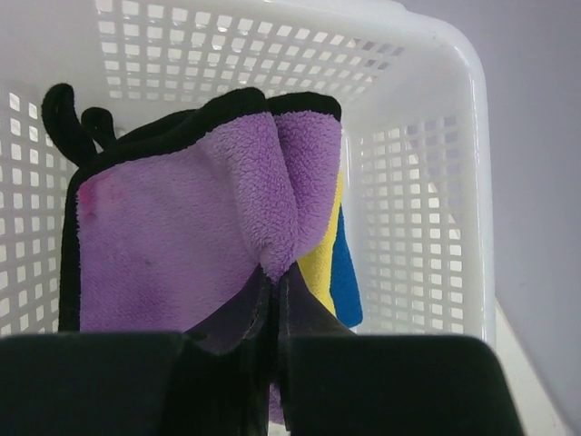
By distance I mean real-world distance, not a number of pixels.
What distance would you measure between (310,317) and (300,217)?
0.056 meters

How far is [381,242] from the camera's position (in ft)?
0.926

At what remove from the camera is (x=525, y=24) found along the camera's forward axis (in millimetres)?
246

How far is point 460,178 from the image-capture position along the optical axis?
0.736 ft

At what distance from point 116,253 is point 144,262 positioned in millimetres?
17

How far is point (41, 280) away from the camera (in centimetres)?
16.9

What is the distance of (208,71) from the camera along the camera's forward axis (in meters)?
0.202

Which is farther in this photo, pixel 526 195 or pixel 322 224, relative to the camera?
pixel 526 195

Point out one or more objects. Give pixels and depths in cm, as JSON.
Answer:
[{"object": "yellow towel", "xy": [320, 263], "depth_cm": 21.0}, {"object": "blue towel", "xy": [345, 283], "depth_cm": 26.2}, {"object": "purple towel", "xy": [172, 236], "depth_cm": 17.4}]

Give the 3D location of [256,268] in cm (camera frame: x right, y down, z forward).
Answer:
(-1.3, 1.7, 12.8)

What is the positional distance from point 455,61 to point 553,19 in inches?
4.33

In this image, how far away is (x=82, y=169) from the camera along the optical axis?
0.188 metres

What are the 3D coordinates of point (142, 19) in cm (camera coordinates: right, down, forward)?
(-6.7, -8.9, 15.7)

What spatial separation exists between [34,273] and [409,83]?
0.233m

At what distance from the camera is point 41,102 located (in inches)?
6.60

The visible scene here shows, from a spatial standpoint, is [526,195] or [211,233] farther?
[526,195]

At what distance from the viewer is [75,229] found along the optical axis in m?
0.190

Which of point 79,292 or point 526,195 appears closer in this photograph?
point 79,292
